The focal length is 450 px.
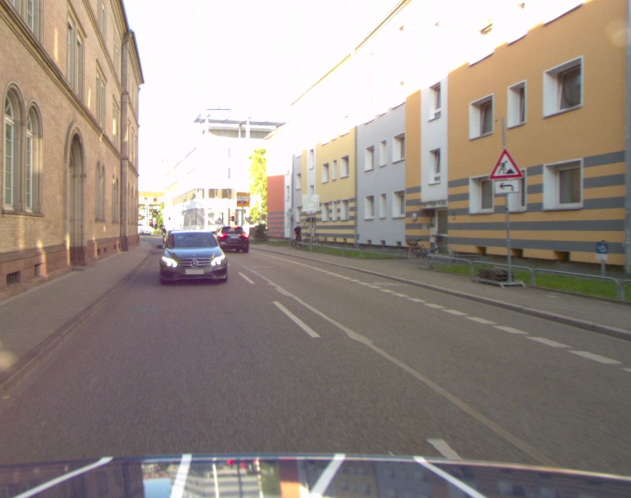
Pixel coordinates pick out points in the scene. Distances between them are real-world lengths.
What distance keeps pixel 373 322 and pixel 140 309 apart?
4419mm

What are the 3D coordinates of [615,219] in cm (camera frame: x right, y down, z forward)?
(700, -77, 1374)

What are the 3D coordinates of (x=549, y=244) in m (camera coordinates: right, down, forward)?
(6.38, -0.19, 15.65)

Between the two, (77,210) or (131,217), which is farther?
(131,217)

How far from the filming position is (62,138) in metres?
12.2

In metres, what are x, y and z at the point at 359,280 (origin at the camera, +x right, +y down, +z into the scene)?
(1.14, 0.98, 15.23)

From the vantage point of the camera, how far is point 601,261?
44.0 ft

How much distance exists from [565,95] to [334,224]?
17861mm

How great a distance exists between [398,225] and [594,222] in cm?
1038

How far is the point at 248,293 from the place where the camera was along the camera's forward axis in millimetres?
11209

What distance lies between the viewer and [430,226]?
22242 millimetres

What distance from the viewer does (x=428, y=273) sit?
54.9ft

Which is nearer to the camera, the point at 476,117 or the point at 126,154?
the point at 476,117

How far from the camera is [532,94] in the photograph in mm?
16025

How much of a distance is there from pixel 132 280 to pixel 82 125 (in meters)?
6.41

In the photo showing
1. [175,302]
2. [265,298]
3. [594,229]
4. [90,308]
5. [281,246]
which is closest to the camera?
[90,308]

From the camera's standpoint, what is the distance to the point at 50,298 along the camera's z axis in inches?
346

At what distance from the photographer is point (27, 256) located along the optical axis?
29.8ft

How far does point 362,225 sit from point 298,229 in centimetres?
721

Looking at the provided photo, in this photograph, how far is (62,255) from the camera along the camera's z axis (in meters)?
11.9

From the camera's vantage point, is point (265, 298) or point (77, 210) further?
point (77, 210)

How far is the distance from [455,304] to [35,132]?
35.2 ft

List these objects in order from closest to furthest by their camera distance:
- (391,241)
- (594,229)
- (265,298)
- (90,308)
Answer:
(90,308) < (265,298) < (594,229) < (391,241)
